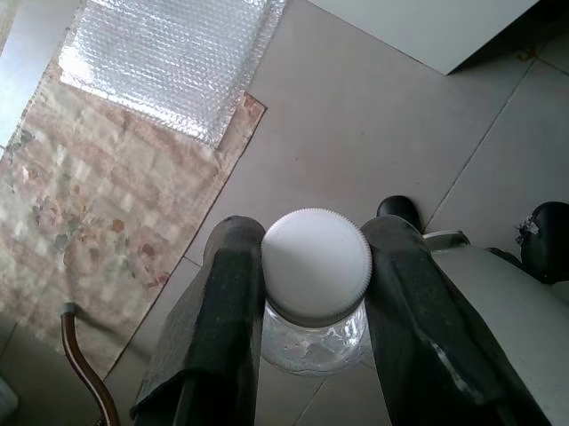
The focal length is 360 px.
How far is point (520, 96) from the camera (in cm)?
57.0
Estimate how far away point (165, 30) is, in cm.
60.0
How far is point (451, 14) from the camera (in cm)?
40.9
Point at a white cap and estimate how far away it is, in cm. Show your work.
Location: (316, 256)
Edges: (308, 208), (326, 325)
Size in the image = sqrt((326 - 308)^2 + (325 - 208)^2) = 118 px
True size: about 2.7 cm
Depth = focal length * true size / size in the image = 360 * 2.7 / 118 = 8.2 cm
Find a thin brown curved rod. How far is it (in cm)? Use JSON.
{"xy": [77, 361], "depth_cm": 62.1}
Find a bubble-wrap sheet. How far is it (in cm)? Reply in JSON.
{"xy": [176, 61], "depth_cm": 60.8}
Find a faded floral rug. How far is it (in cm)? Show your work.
Location: (109, 193)
Edges: (10, 141), (188, 243)
Size in the image = sqrt((188 - 10)^2 + (243 - 141)^2) = 205 px
True size: about 39.9 cm
Depth = focal length * true size / size in the image = 360 * 39.9 / 205 = 70.1 cm
